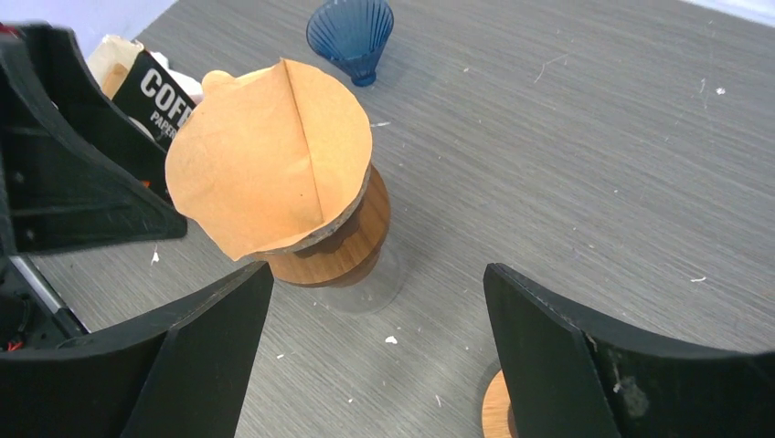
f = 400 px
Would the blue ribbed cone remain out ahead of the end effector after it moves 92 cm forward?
no
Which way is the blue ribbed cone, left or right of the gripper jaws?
left
